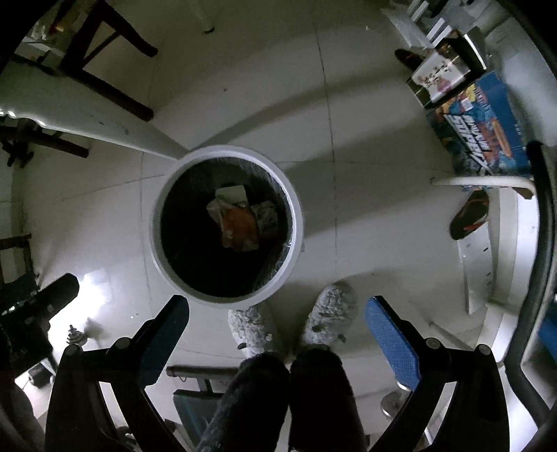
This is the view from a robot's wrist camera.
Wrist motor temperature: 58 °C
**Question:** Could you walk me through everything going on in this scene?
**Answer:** The camera looks down at a pale tiled floor, where a round bin with a dark inside holds some crumpled scraps. Someone in dark trousers and patterned footwear stands just below it, and black gripper fingers reach in from the bottom of the view. Furniture legs and assorted clutter, including a colourful printed item, sit around the edges.

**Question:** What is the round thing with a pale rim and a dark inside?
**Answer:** It looks like an open bin or bucket with a few crumpled scraps in it.

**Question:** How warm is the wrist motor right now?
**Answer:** 58 °C

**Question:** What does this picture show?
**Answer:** It shows a top-down view of a round open bin on a tiled floor, with a person's feet and black gripper fingers nearby.

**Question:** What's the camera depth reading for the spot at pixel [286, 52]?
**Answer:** 50.9 centimeters

